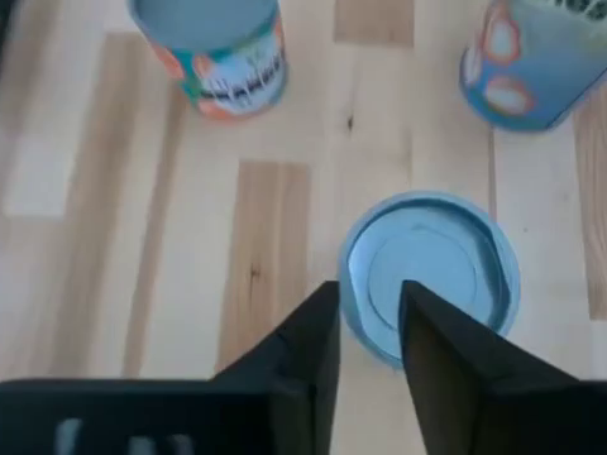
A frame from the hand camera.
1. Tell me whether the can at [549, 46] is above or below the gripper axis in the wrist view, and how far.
Should be 6.8 cm up.
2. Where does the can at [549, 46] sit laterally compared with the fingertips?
8.0 cm to the right, approximately.
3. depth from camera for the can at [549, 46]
I'd say 16.8 cm.
